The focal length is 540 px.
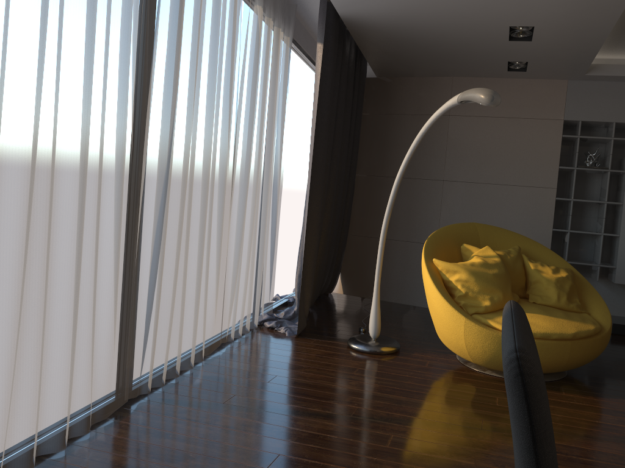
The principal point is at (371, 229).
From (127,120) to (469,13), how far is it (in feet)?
8.22

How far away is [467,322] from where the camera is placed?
339 centimetres

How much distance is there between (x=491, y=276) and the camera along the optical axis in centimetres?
372

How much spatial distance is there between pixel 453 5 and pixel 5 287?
3.13 metres

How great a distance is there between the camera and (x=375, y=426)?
8.70ft

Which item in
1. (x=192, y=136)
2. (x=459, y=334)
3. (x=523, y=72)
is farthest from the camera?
(x=523, y=72)

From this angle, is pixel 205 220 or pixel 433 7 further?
pixel 433 7

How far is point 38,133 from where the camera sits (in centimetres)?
185

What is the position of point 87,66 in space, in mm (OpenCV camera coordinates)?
(-1090, -623, 2062)

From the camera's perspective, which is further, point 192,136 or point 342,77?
point 342,77

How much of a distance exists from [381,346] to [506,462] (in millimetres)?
1628

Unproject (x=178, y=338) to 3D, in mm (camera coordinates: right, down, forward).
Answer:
(-1096, 624, 3046)

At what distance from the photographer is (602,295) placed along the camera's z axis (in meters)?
5.77

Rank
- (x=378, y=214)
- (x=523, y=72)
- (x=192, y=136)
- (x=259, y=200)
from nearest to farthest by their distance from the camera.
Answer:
1. (x=192, y=136)
2. (x=259, y=200)
3. (x=523, y=72)
4. (x=378, y=214)

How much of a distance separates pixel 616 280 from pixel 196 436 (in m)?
4.41

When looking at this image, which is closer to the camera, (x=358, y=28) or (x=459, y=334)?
(x=459, y=334)

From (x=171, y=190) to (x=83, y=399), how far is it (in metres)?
1.12

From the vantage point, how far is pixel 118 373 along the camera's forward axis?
2.52 metres

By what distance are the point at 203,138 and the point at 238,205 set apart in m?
0.72

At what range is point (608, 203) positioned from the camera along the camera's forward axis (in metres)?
5.47

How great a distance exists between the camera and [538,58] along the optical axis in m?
4.78

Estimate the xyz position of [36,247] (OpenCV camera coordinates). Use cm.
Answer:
(-122, 7, 195)

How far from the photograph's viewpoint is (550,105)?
547 centimetres
